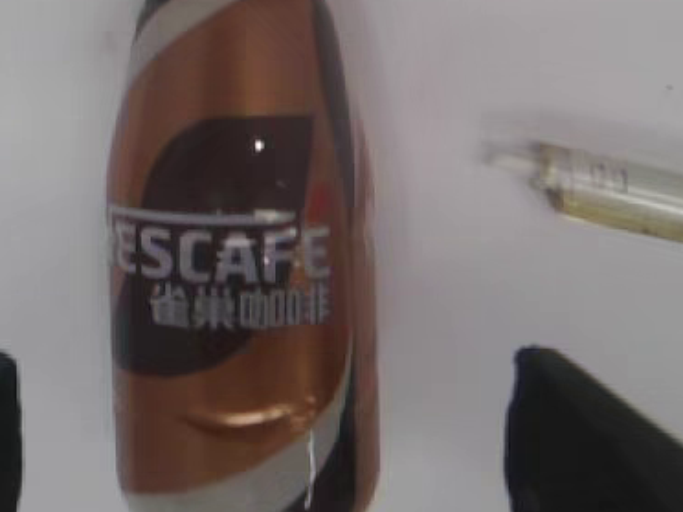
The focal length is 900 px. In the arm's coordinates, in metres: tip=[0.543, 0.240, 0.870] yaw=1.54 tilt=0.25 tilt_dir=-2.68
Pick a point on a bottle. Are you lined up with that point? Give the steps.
Bottle: at (239, 184)
Going straight down, the gripper lands at: (294, 301)
Gap right in the image ≈ -0.012 m
Gap up in the image ≈ 0.023 m
Image right, in the arm's axes = (cos(yaw), sin(yaw)) = (cos(1.54), sin(1.54)) = (0.031, 1.000)
Image up, in the arm's axes = (-sin(yaw), cos(yaw)) = (-1.000, 0.031)
Move = gap right × image right + gap up × image up = -0.012 × (0.031, 1.000) + 0.023 × (-1.000, 0.031) = (-0.023, -0.011) m
Goal = tip + move = (0.543, 0.240) + (-0.023, -0.011) = (0.520, 0.229) m
Distance to move = √((-0.023)² + (-0.011)²) = 0.025 m
Lined up (within 0.02 m)? 0.025 ≥ 0.02, so no
